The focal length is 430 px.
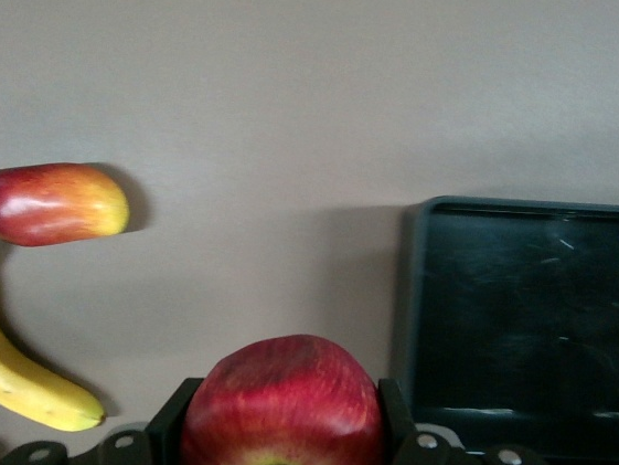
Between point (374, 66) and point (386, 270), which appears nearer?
point (374, 66)

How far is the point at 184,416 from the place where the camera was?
133 mm

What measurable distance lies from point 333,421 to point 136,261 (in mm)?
313

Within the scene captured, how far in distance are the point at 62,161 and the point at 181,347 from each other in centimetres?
19.3

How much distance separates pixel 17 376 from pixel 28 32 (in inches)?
11.37

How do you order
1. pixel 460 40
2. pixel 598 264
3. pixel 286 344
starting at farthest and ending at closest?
pixel 598 264 > pixel 460 40 > pixel 286 344

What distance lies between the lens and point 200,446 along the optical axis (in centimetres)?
12.0

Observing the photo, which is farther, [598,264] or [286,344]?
[598,264]

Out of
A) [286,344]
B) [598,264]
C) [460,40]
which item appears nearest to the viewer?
[286,344]

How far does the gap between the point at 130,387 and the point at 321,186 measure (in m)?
0.26

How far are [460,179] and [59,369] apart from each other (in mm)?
410

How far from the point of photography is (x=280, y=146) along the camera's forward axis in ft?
1.21

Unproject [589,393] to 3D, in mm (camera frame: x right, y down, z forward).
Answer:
(270, 155, 398)

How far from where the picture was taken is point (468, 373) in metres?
0.40

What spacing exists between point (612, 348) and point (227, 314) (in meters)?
0.36

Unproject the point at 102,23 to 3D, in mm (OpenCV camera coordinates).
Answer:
(-168, -169, 353)

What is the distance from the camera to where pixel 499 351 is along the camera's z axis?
39.3 cm

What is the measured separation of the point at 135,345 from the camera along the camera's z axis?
1.302ft

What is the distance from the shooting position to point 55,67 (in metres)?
0.36

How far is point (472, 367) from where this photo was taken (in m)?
0.40

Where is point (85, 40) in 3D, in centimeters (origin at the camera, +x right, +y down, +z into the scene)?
(-18.2, -15.6, 35.5)

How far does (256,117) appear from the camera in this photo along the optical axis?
36.4 centimetres
